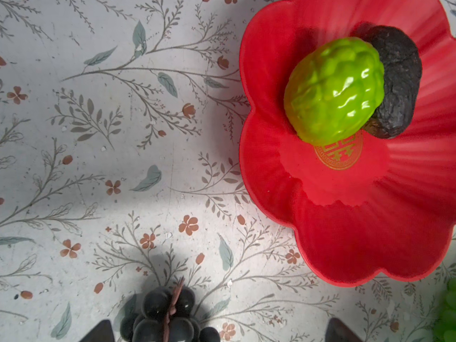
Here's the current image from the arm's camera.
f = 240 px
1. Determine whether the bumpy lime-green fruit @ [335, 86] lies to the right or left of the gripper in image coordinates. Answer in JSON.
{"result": "right"}
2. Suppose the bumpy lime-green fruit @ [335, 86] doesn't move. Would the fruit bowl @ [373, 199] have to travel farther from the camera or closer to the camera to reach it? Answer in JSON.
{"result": "closer"}
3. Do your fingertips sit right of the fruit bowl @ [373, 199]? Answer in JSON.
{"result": false}
